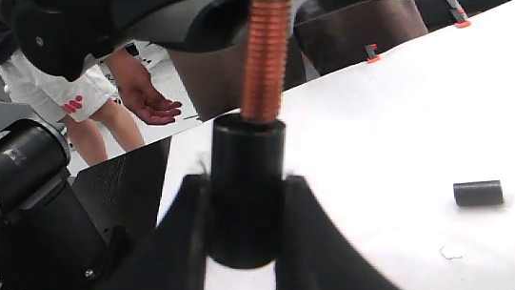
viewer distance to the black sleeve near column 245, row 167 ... 0.10 metres
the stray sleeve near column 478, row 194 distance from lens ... 0.36 metres
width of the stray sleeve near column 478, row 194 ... 0.02 metres
